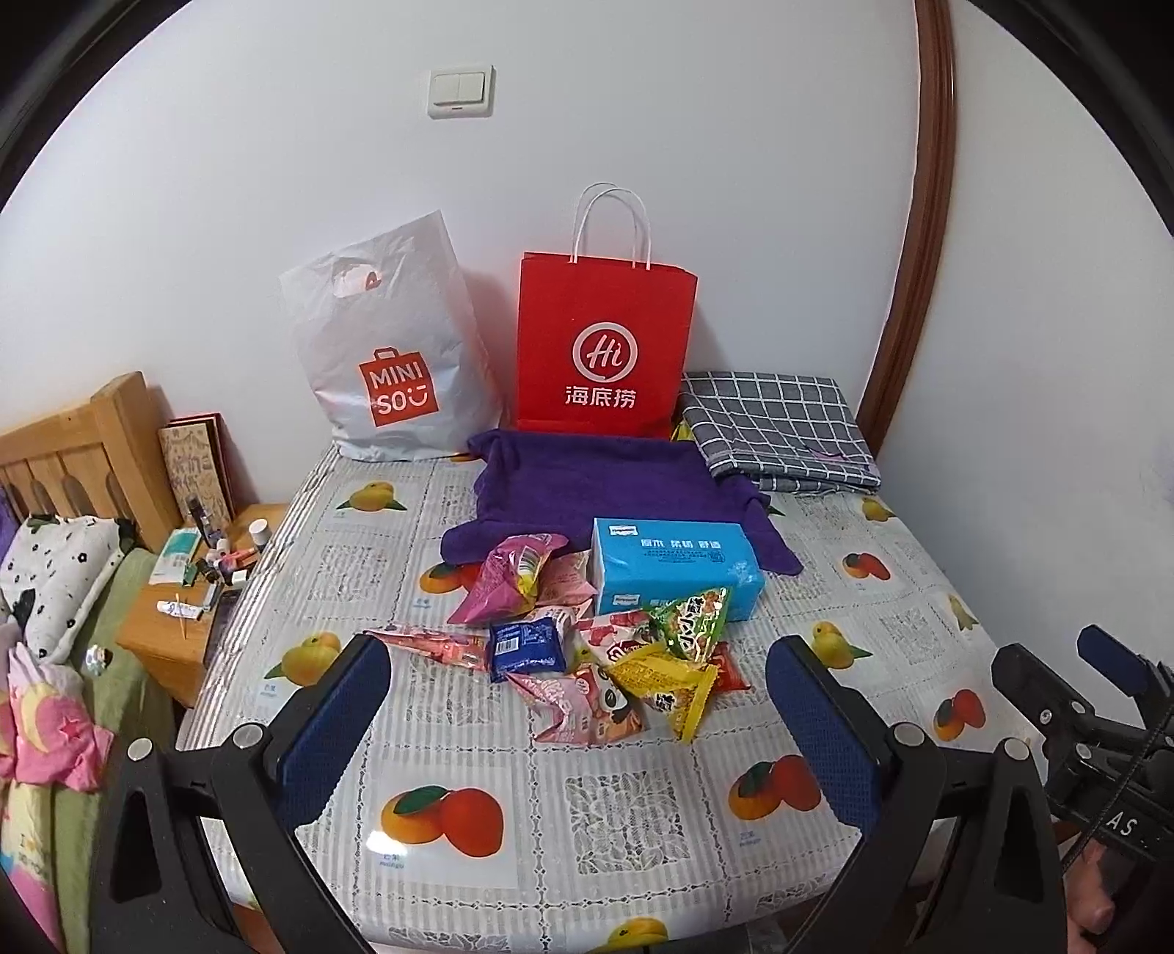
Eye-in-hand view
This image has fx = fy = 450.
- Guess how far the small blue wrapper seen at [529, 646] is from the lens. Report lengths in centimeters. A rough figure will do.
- About 35 cm.
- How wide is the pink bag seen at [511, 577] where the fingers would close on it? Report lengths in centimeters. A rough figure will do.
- About 6 cm.
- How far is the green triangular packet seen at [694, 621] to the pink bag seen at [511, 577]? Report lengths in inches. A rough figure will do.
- About 6 in.
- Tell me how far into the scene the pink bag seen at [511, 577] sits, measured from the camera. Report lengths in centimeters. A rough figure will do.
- About 37 cm.
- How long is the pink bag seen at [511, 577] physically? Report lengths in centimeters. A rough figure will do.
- About 10 cm.
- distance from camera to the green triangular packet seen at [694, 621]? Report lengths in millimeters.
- About 348 mm.
